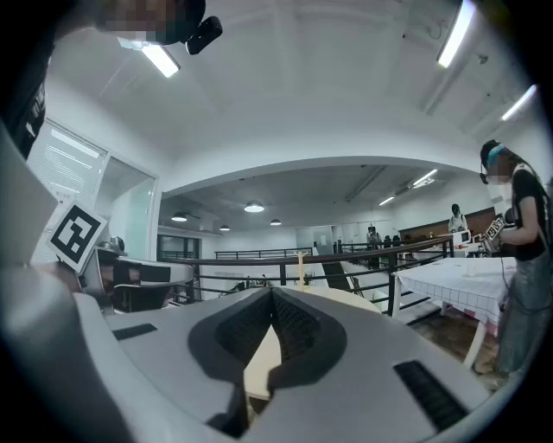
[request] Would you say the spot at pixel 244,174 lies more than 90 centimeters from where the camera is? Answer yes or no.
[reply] yes
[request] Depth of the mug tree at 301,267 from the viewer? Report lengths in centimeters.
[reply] It's roughly 72.6 centimeters from the lens.
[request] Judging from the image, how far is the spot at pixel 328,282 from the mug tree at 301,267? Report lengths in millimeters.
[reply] roughly 3935 millimeters
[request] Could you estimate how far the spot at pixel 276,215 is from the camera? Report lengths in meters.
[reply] Looks like 6.434 meters.
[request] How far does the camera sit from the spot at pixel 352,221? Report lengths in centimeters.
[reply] 570.1 centimeters, roughly.
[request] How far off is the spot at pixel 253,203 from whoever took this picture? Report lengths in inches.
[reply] The spot at pixel 253,203 sits about 127.0 inches away.
